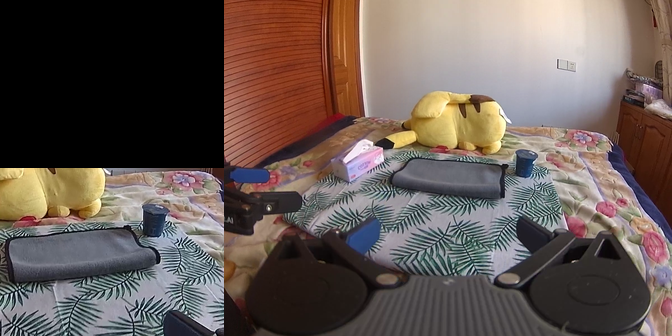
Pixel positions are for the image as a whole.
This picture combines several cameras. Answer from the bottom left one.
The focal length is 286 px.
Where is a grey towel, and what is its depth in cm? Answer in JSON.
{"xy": [81, 254], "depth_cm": 56.1}
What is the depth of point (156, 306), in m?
0.44
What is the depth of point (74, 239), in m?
0.62
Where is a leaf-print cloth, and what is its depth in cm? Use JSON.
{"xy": [67, 318], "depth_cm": 41.3}
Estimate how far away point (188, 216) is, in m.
0.83
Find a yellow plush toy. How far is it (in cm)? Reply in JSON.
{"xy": [41, 179], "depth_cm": 76.5}
